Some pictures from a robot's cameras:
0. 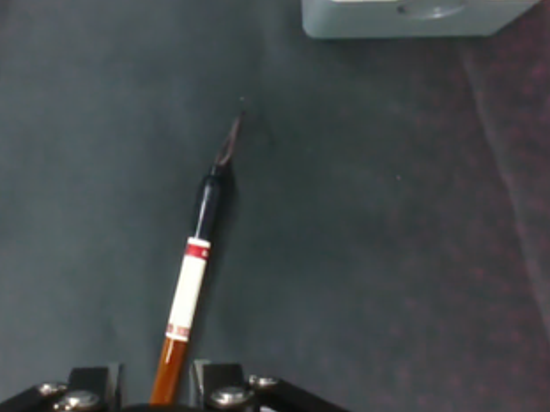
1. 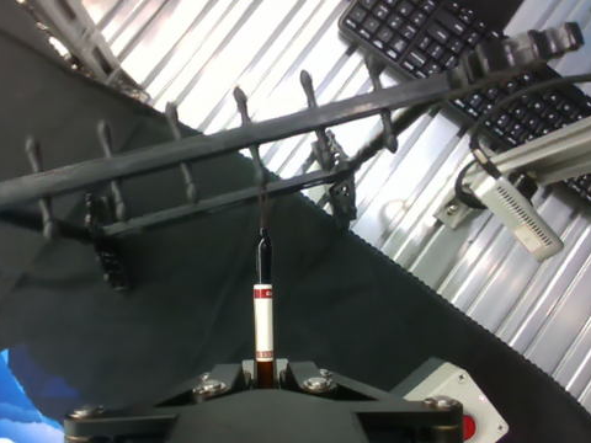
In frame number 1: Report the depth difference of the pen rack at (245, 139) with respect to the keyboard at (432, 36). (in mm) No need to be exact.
-369 mm.
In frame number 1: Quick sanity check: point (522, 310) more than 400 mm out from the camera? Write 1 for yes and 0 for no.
1
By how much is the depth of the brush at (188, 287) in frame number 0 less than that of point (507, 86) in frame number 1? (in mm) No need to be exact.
362 mm.
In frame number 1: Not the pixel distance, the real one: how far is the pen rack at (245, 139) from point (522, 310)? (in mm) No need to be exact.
486 mm.
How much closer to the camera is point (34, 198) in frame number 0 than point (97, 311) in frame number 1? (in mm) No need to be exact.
306 mm.
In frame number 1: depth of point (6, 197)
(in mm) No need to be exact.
261 mm.
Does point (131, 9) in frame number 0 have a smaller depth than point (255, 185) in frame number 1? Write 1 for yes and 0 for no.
1
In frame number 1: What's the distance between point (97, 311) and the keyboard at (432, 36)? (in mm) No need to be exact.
485 mm.
